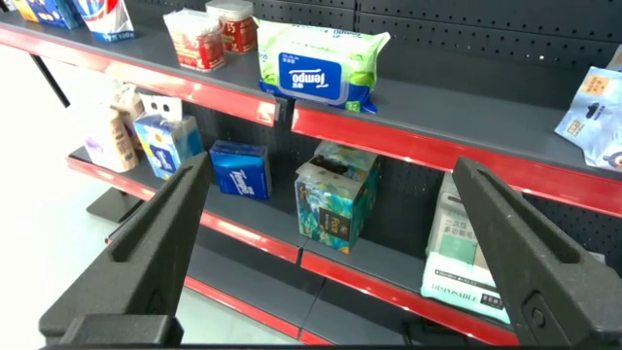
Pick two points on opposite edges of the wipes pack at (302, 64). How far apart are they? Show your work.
Real size ≈ 17.0 cm
Edges: (260, 60), (375, 72)
Size in pixels = √((375 - 260)² + (72 - 60)²) = 116 px
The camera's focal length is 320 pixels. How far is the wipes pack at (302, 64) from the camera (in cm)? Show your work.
Depth = focal length × real size / size in pixels = 320 × 17.0 / 116 = 46.9 cm
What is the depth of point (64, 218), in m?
1.77
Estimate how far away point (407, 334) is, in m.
0.97
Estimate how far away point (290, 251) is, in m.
0.79
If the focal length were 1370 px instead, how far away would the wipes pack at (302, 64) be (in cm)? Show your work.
Depth = focal length × real size / size in pixels = 1370 × 17.0 / 116 = 200.8 cm
